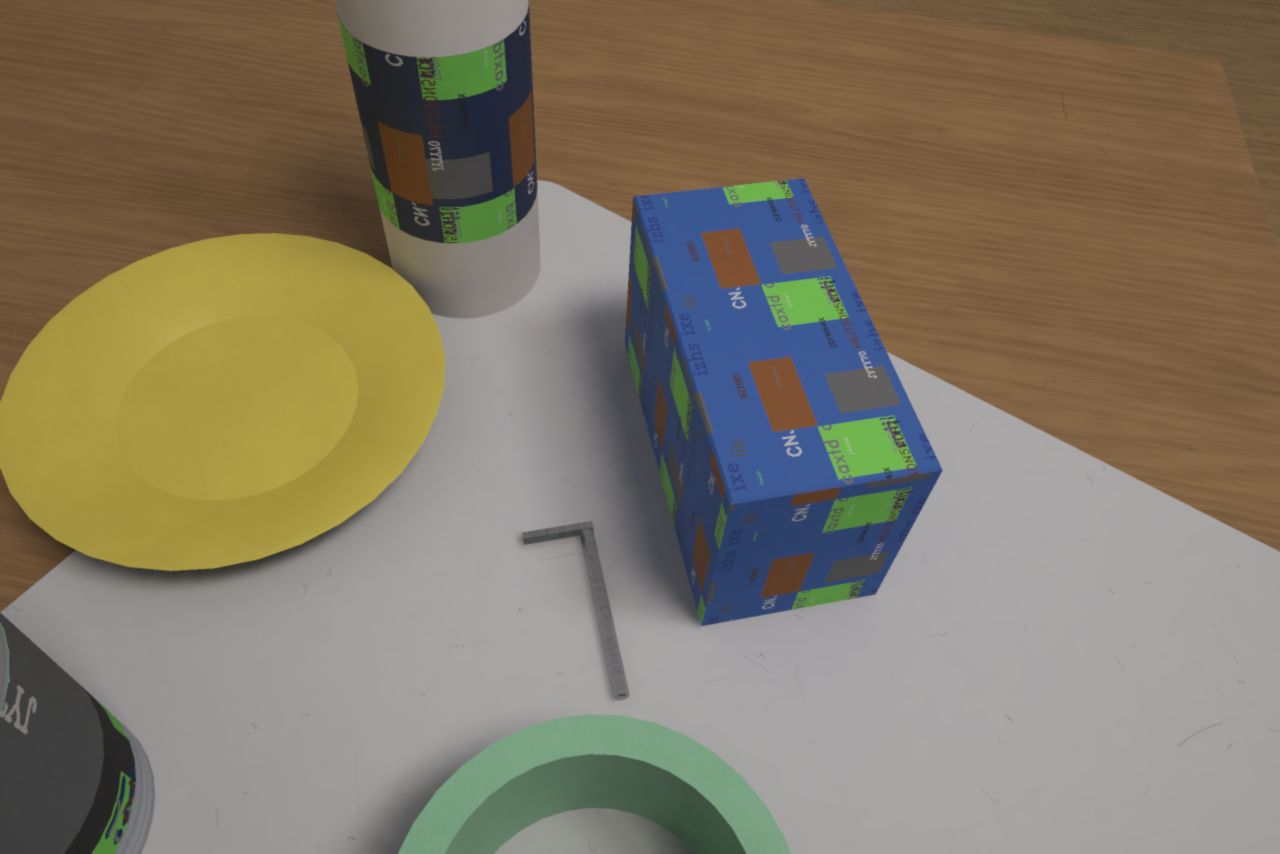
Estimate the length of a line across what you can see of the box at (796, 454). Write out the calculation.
True size: about 14.0 cm
Edges: (723, 187), (836, 601)
Size in the image = sqrt((836 - 723)^2 + (601 - 187)^2) = 429 px
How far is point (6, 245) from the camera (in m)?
0.398
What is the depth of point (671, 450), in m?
0.317
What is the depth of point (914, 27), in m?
0.526
